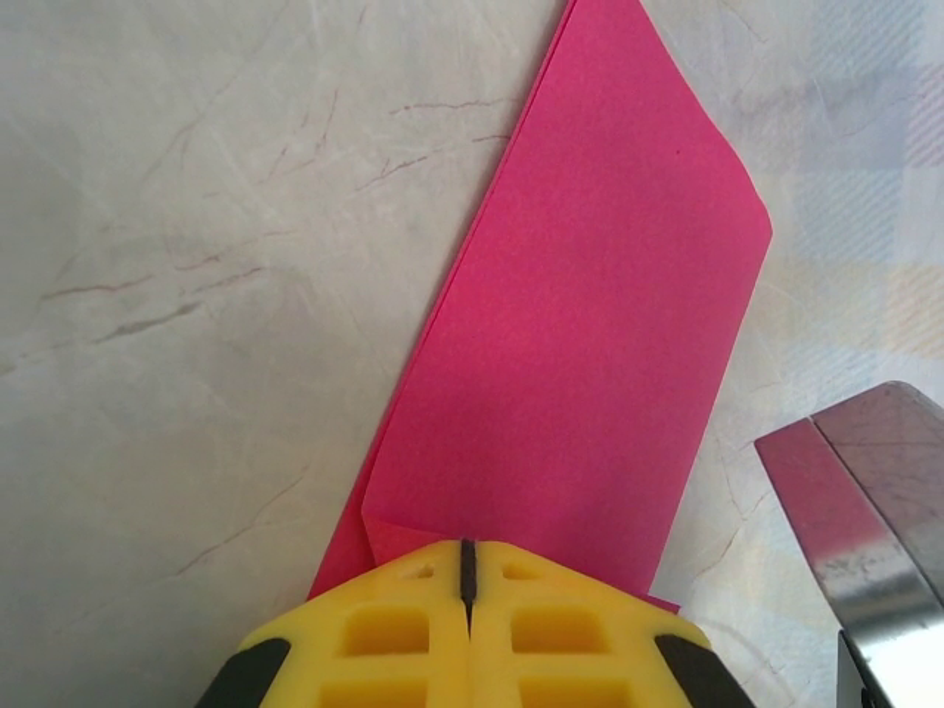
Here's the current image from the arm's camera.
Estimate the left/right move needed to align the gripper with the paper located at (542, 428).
Right: 13 millimeters.
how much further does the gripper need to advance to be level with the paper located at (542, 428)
19 millimeters.
